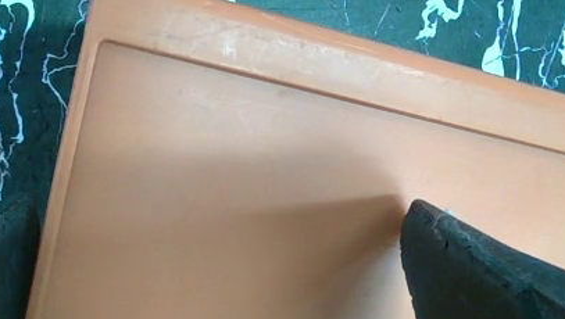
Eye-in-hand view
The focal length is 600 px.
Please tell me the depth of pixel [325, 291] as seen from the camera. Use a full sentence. Relative to the camera, pixel [325, 291] sits at a depth of 0.153 m.
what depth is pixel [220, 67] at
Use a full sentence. Seen from the camera, pixel [220, 67] lies at a depth of 0.131 m.
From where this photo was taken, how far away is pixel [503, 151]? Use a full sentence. Pixel [503, 151] is at a depth of 0.158 m.
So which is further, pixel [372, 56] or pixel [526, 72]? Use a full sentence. Of pixel [372, 56] and pixel [526, 72], the one with the larger depth is pixel [526, 72].
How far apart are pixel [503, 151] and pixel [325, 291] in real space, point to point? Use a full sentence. Taking depth into account, pixel [503, 151] and pixel [325, 291] are 0.058 m apart.
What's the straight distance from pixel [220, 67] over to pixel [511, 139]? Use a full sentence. A string stretched from pixel [220, 67] to pixel [511, 139] would measure 0.077 m.
